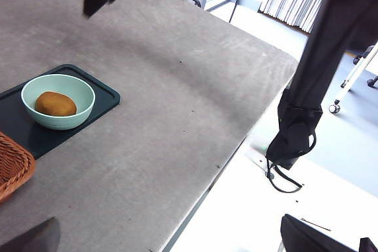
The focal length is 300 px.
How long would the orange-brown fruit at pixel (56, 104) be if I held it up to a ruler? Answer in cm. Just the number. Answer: 7
